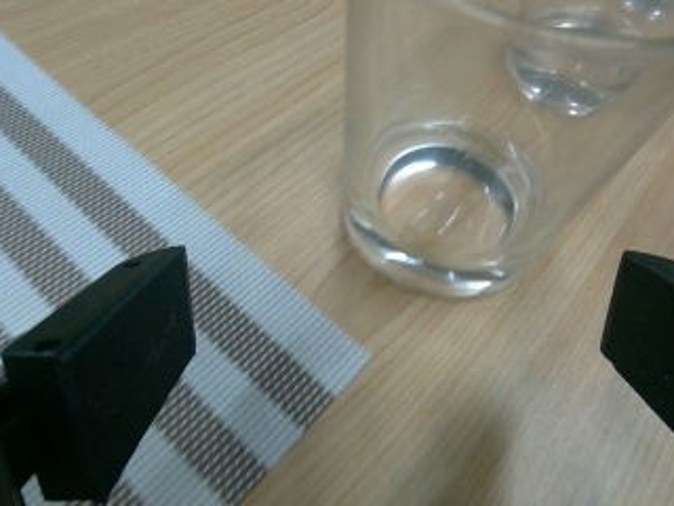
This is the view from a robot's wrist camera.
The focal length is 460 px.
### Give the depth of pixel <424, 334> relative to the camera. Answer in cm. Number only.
12.7

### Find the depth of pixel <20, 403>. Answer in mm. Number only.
58

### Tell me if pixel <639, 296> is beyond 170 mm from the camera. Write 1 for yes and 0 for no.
0

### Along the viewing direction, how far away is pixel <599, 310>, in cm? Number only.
13.3

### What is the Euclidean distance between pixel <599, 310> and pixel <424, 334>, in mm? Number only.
55

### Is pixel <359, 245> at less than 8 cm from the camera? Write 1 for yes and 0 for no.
0

